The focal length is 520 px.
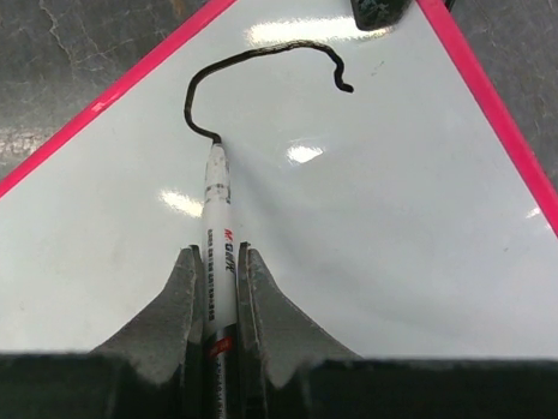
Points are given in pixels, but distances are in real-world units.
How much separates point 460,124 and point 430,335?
0.240ft

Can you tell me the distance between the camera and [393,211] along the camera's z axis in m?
0.176

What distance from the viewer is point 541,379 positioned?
35 millimetres

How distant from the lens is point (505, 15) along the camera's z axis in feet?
1.410

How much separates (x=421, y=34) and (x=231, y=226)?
80mm

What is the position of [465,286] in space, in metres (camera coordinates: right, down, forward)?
(0.060, 0.025, 0.176)

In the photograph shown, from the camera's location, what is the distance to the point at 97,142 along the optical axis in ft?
0.663

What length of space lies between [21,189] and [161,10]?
0.611 feet

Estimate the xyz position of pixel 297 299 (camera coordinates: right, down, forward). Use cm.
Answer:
(0.6, 3.4, 19.7)

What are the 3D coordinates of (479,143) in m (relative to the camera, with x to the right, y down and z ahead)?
(0.060, -0.020, 0.162)

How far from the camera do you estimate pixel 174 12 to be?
353 mm

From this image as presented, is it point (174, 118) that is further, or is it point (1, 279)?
point (1, 279)

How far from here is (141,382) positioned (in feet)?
0.121

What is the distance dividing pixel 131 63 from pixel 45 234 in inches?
6.36

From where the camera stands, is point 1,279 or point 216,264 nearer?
point 216,264

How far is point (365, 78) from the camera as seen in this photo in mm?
166

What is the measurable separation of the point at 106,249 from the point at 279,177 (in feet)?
0.280

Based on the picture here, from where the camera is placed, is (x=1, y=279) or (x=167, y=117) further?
(x=1, y=279)

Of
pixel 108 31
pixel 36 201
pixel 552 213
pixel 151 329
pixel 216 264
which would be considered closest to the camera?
pixel 151 329

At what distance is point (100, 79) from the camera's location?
33.5 centimetres

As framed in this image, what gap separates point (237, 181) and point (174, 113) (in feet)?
0.112

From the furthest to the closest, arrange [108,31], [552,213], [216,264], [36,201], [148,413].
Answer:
[108,31] > [36,201] > [552,213] > [216,264] > [148,413]

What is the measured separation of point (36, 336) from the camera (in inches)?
9.67
